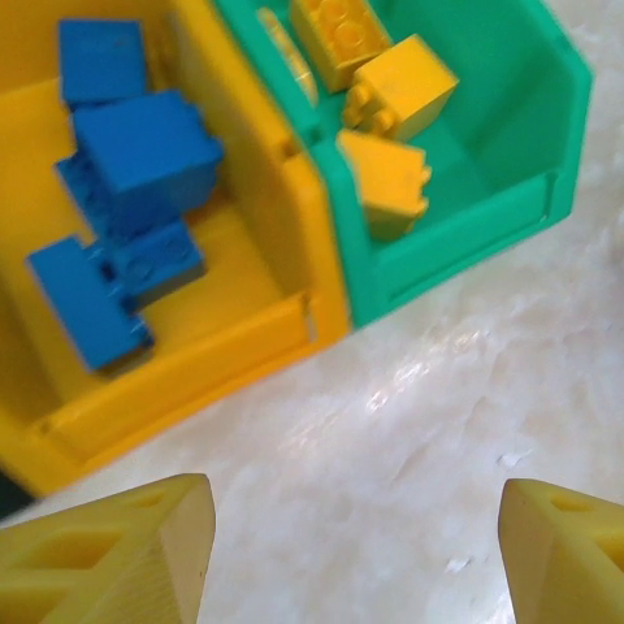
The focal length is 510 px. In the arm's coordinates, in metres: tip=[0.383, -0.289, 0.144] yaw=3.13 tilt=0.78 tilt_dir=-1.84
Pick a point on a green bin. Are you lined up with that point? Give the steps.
Green bin: pixel (518, 195)
Where the gripper would land if lowered straight down: (283, 484)
Error right in the image ≈ 0.089 m
Error up in the image ≈ 0.118 m
Image right, in the arm's axes = (cos(yaw), sin(yaw)) = (cos(3.13), sin(3.13)) = (-1.000, 0.012)
Image up, in the arm's axes = (-sin(yaw), cos(yaw)) = (-0.012, -1.000)
Move = error right × image right + error up × image up = 0.089 × (-1.000, 0.012) + 0.118 × (-0.012, -1.000) = (-0.090, -0.117) m
Goal = tip + move = (0.383, -0.289) + (-0.090, -0.117) = (0.293, -0.406) m
Distance to move = √((-0.090)² + (-0.117)²) = 0.148 m
Lined up (within 0.02 m)? 0.148 ≥ 0.02, so no
